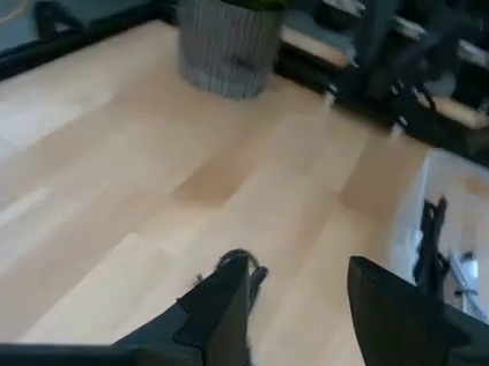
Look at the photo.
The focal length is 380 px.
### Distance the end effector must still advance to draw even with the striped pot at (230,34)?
Around 38.2 cm forward.

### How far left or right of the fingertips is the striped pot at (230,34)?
4.7 cm left or so.

